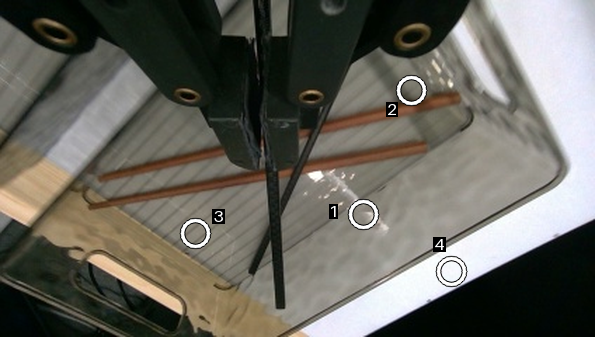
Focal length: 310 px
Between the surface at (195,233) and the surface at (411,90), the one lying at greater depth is the surface at (195,233).
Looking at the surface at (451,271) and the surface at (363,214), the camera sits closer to the surface at (363,214).
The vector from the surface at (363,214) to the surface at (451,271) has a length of 5.1 inches.
